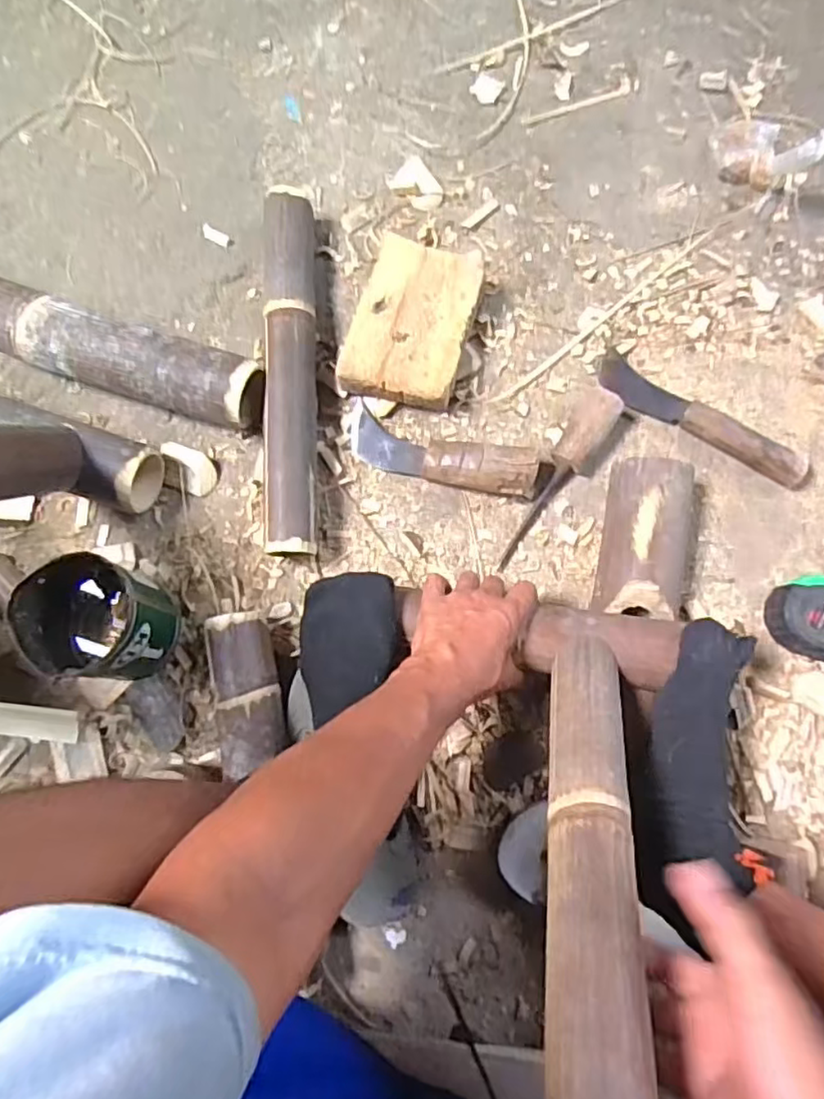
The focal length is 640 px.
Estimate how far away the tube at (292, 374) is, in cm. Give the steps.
Edges: (289, 191), (289, 555)
Physical size parallel to the image plane ≈ 37.3 cm
Size in pixels = 555 − 191 = 364 px
Distance = focal length × physical size ÷ size in pixels = 640 × 37.3 ÷ 364 = 65.6 cm
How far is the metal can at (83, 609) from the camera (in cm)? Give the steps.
Edges: (5, 616), (180, 616)
Physical size parallel to the image plane ≈ 16.0 cm
Size in pixels = 180 − 5 = 175 px
Distance = focal length × physical size ÷ size in pixels = 640 × 16.0 ÷ 175 = 58.5 cm
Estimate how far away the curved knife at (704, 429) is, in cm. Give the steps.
Edges: (598, 367), (807, 482)
Physical size parallel to the image plane ≈ 24.7 cm
Size in pixels = √((807 − 598)² + (482 − 367)²) = 239 px
Distance = focal length × physical size ÷ size in pixels = 640 × 24.7 ÷ 239 = 66.1 cm
